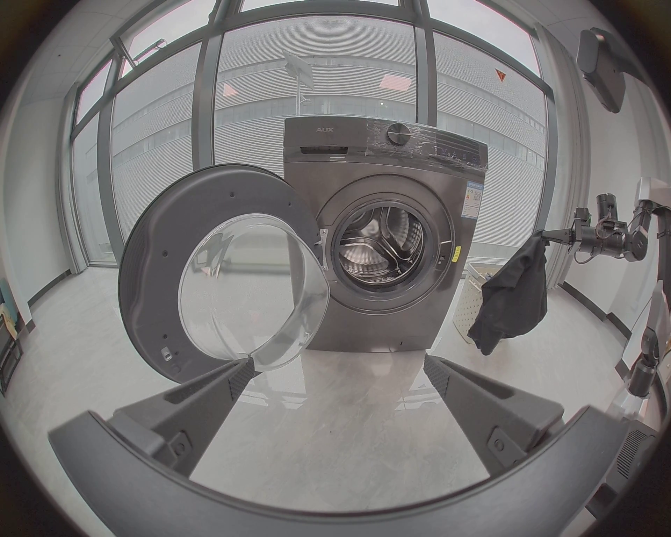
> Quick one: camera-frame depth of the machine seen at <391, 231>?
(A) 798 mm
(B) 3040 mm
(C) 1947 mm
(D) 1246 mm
A
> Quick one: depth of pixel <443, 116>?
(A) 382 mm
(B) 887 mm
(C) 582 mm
B
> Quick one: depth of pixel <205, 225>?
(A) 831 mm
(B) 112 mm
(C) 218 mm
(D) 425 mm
C
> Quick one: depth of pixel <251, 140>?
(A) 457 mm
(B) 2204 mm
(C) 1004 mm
C
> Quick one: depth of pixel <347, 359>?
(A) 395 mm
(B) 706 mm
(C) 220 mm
B
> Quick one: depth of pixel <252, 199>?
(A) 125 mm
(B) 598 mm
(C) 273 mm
C
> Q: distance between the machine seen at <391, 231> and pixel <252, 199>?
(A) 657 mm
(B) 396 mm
A
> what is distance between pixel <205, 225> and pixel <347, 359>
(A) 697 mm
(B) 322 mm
A
